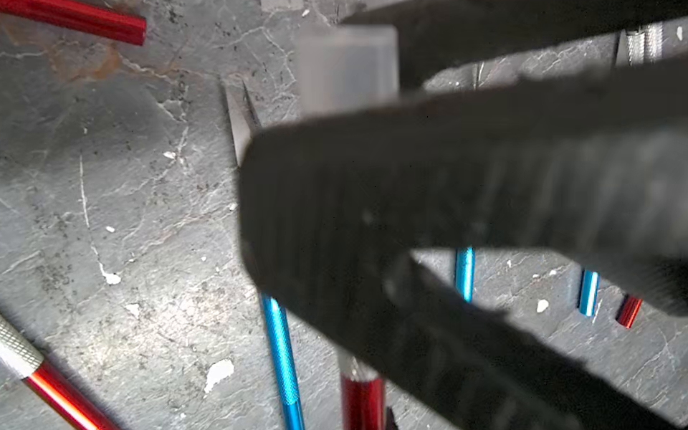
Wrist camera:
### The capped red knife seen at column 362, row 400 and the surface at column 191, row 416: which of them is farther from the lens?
surface at column 191, row 416

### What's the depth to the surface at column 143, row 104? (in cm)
14.2

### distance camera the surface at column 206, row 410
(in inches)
7.0

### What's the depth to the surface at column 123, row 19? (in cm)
12.9

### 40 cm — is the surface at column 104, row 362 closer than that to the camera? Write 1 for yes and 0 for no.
1

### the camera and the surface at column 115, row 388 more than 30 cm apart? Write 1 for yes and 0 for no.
0

